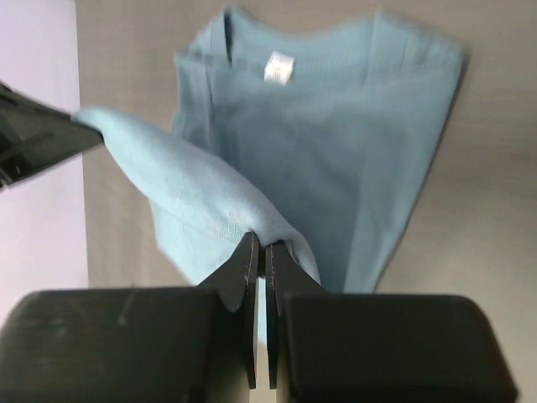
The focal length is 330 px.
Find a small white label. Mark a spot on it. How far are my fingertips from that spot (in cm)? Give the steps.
Where the fingertips would meet: at (263, 241), depth ~ 14.9 cm
Small white label: at (278, 69), depth ~ 26.2 cm
Forward = object depth - fingertip depth = 26.2 - 14.9 = 11.3 cm
Right of the fingertips ~ 1.0 cm
Down from the fingertips ~ -12.3 cm
Straight-line distance = sqrt(forward**2 + right**2 + down**2) = sqrt(11.3**2 + 1.0**2 + (-12.3)**2) = 16.7 cm
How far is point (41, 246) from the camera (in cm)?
74.4
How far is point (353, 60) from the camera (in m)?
0.218
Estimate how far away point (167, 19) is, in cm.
38.6
